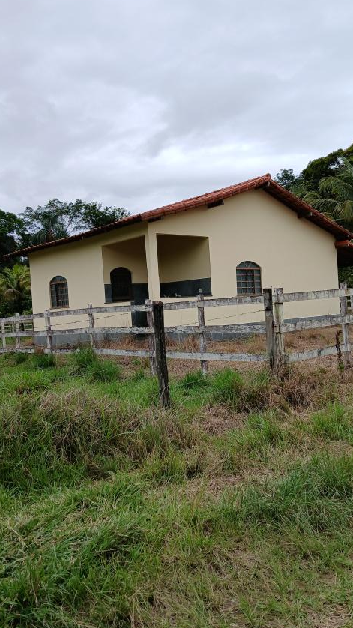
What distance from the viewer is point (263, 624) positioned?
7.92 feet

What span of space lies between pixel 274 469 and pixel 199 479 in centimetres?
64

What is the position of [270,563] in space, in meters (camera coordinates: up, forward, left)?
(-1.42, 2.87, -0.54)

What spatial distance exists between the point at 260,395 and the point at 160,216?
8.02 meters

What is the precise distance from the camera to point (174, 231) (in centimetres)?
1372

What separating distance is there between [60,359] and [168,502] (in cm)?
775

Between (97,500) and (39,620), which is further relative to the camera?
(97,500)

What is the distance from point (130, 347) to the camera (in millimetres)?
11228

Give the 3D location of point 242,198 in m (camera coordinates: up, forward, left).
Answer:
(3.56, 15.43, -2.03)

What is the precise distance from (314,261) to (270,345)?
11.7 m

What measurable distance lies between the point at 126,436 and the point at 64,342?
12983 mm

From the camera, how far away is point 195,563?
2.91 metres

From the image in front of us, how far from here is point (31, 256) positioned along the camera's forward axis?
60.3ft

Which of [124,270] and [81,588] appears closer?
[81,588]

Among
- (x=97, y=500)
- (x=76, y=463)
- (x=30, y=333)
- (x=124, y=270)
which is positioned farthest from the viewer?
(x=124, y=270)

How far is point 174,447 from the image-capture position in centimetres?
456

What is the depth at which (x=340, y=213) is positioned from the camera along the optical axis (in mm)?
28856

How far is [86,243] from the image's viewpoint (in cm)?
1592

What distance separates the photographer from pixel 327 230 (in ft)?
59.5

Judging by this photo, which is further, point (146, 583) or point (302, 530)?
point (302, 530)

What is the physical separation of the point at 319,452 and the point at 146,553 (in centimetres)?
196

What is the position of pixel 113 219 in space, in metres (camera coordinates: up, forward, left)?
(7.08, 37.67, 4.74)

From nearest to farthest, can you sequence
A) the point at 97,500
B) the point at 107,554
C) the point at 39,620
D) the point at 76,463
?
the point at 39,620 → the point at 107,554 → the point at 97,500 → the point at 76,463
